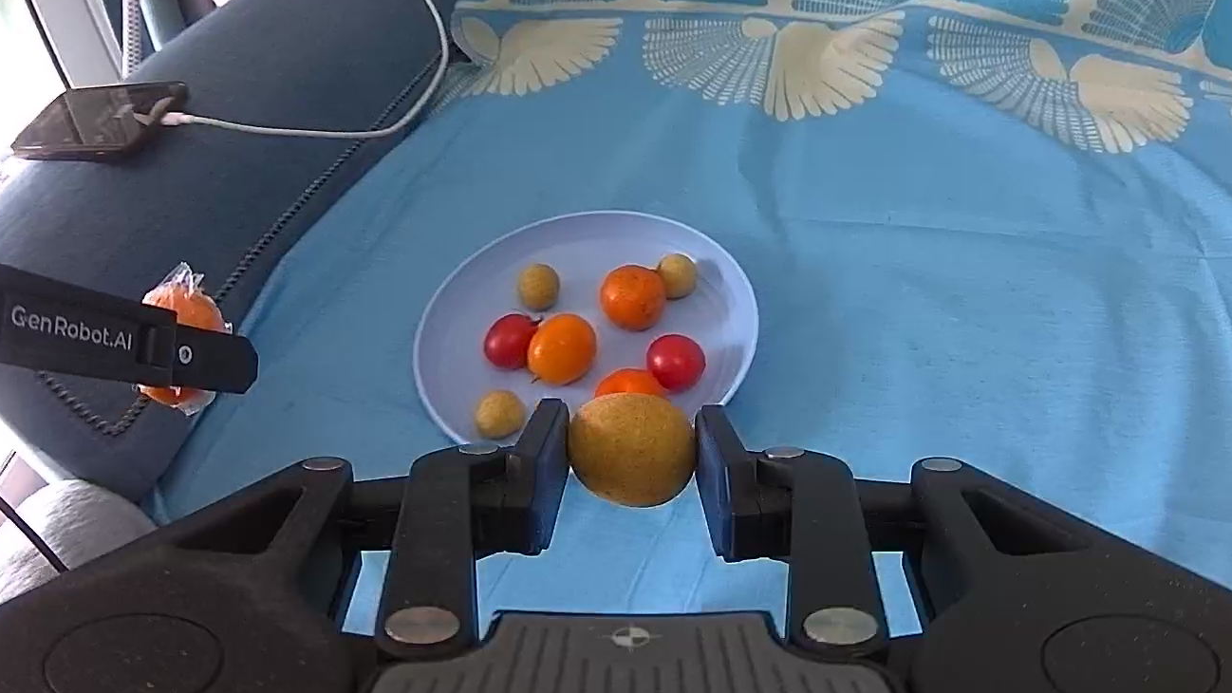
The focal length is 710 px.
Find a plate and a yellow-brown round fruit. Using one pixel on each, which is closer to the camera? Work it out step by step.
Plate: at (585, 248), depth ≈ 45.4 cm
Yellow-brown round fruit: at (632, 449), depth ≈ 12.0 cm
Comparison: 12.0 < 45.4
Answer: yellow-brown round fruit
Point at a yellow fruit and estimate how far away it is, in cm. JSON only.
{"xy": [680, 273], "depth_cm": 41.2}
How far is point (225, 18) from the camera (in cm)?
50.0
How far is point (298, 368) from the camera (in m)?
0.415
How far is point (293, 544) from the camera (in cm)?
6.9
